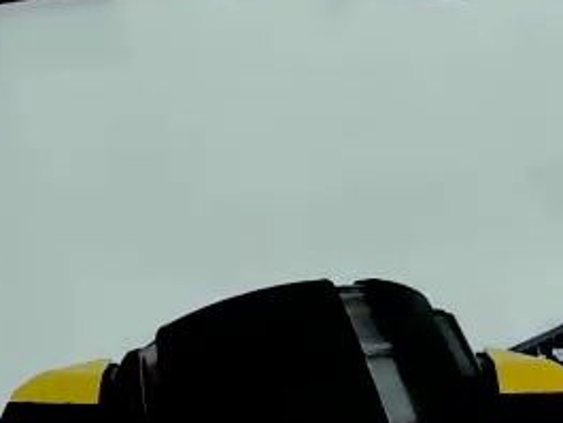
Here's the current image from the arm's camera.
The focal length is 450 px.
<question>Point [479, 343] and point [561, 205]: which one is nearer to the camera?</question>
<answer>point [479, 343]</answer>
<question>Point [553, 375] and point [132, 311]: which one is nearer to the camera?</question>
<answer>point [553, 375]</answer>
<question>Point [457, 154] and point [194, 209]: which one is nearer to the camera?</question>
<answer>point [194, 209]</answer>
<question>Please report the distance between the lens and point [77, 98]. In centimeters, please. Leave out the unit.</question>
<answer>25.1</answer>
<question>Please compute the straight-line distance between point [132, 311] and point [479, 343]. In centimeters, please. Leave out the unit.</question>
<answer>13.6</answer>
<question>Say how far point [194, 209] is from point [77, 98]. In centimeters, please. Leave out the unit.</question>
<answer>11.8</answer>
